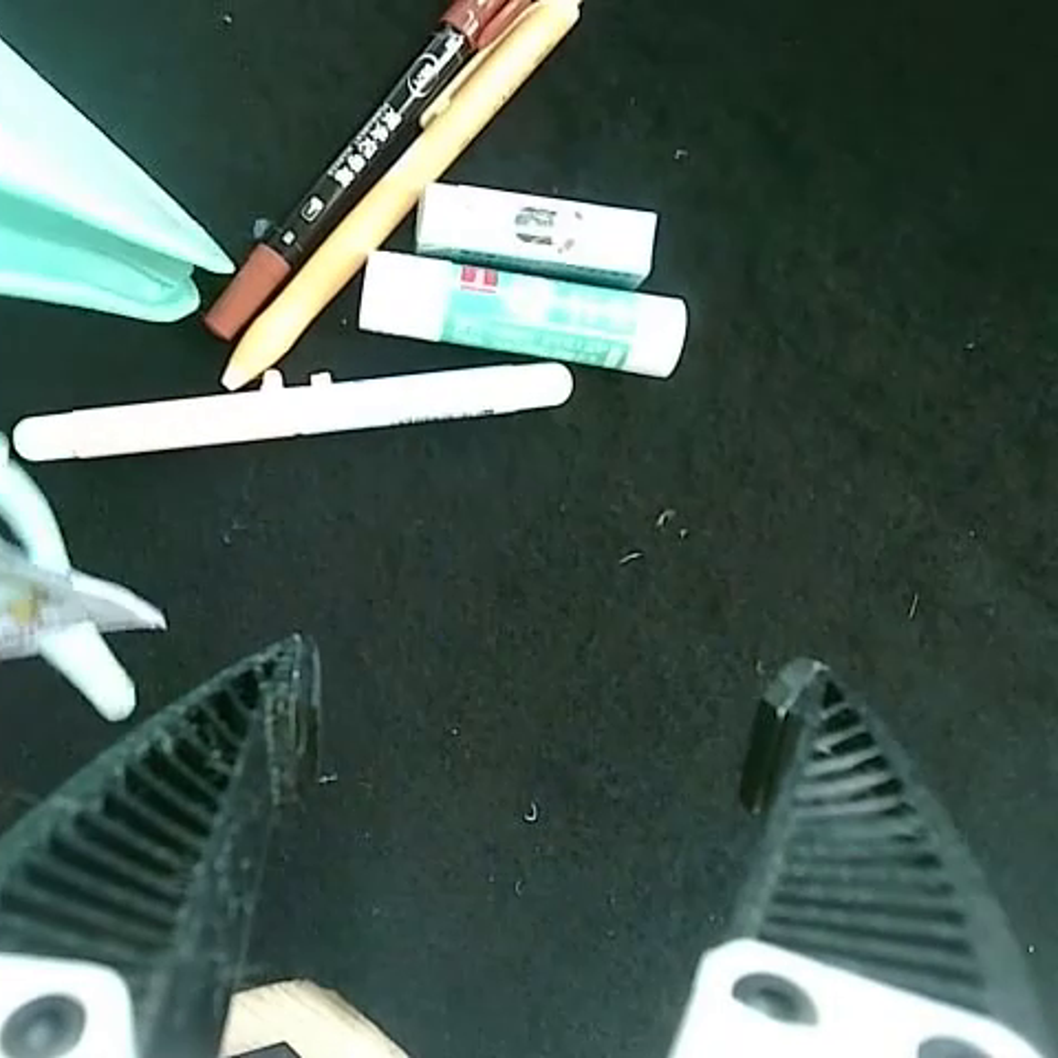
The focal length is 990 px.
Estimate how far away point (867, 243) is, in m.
0.285
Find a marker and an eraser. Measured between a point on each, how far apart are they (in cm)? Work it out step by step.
Marker: pixel (355, 155), depth ≈ 27.6 cm
Eraser: pixel (536, 232), depth ≈ 27.2 cm
Gap across the image ≈ 5.4 cm
Depth gap = 27.6 − 27.2 = 0.4 cm
Total distance = √(gap across the image² + depth gap²) = √(5.4² + 0.4²) = 5.4 cm
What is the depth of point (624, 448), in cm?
27.7
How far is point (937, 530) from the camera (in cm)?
27.9
